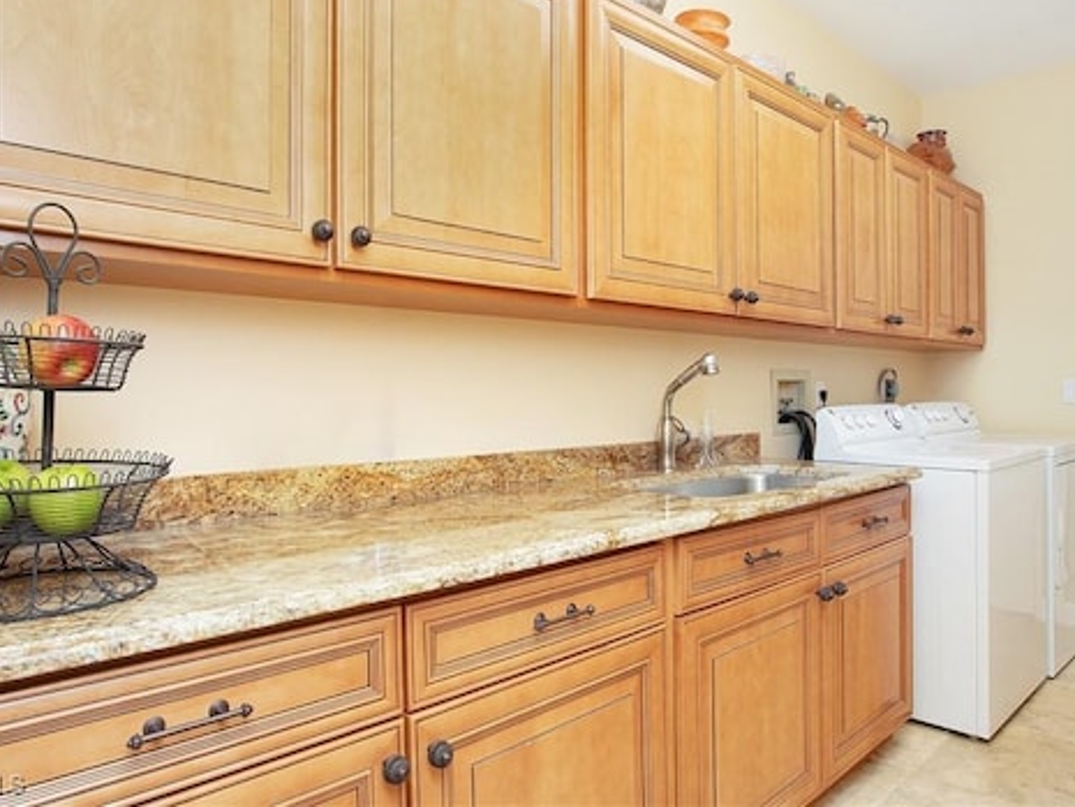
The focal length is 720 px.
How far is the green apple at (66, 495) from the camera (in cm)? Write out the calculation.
Edge pixels: (26, 496), (105, 496)
Physical size ≈ 8.9 cm
Apparent size = 105 - 26 = 79 px
Distance = focal length · physical size / apparent size = 720 · 8.9 / 79 = 81.1 cm
